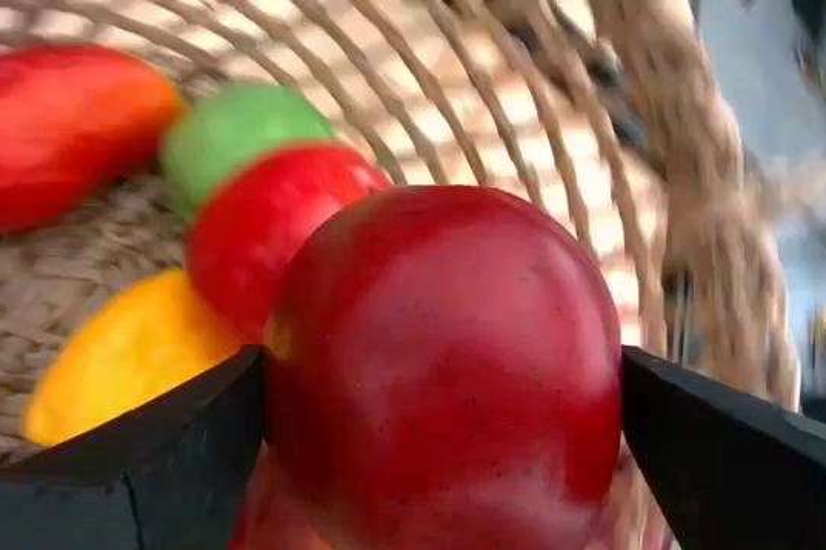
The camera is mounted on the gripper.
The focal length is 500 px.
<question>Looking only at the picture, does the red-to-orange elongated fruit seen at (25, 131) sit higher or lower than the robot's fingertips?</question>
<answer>In the picture, the red-to-orange elongated fruit seen at (25, 131) appears higher than the robot's fingertips.</answer>
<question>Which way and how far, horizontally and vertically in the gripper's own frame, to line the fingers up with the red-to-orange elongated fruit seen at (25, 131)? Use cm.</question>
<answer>Shift 14.7 cm left and 4.3 cm up.</answer>
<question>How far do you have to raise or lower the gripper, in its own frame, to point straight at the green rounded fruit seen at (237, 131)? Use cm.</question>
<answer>In gripper coordinates, the vertical correction needed to align with the green rounded fruit seen at (237, 131) is 4.1 cm up.</answer>
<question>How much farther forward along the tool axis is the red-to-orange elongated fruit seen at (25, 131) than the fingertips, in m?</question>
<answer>Roughly 0.092 m ahead of the tips.</answer>
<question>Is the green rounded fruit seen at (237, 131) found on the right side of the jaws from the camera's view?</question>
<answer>Nope</answer>
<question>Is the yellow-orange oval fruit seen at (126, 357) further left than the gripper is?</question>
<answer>Yep</answer>
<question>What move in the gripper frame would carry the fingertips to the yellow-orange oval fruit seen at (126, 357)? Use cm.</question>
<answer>It's 10.5 cm left, 3.0 cm down and 5.5 cm forward.</answer>
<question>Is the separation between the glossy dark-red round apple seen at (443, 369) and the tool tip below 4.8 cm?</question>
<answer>Yep</answer>
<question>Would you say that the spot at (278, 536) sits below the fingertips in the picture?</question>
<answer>Yep.</answer>
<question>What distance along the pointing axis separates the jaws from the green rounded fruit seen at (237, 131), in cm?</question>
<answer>Around 11.7 cm forward.</answer>
